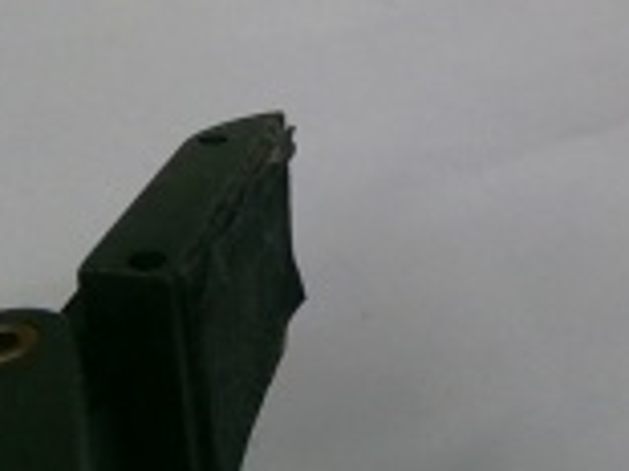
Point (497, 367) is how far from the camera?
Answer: Roughly 15.1 cm.
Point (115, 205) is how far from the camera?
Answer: Roughly 16.5 cm.
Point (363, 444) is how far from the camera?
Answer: Roughly 14.4 cm.
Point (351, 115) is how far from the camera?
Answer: Roughly 17.6 cm.
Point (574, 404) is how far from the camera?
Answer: Roughly 14.7 cm.
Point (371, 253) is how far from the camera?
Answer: Roughly 16.1 cm.
